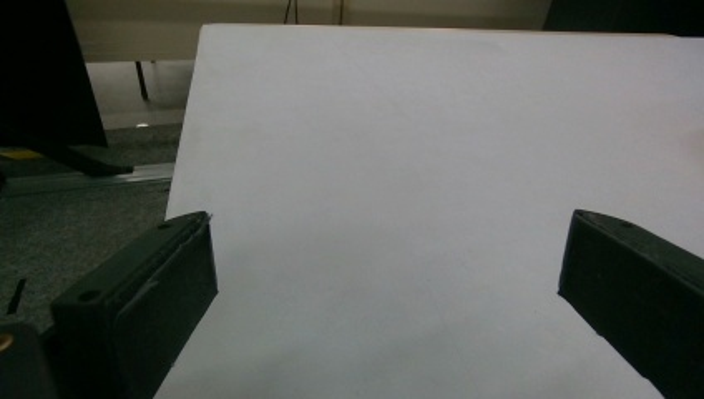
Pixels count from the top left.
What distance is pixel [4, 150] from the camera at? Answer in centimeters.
Roughly 93.8 centimeters from the viewpoint.

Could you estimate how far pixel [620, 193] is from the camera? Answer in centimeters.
About 23.8 centimeters from the camera.

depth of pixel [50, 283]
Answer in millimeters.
Pixel [50, 283] sits about 715 millimeters away.

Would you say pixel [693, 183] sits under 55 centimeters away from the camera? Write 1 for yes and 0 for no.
1

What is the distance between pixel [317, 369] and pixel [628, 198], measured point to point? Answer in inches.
9.0 inches

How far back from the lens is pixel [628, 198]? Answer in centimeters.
About 23.5 centimeters from the camera.

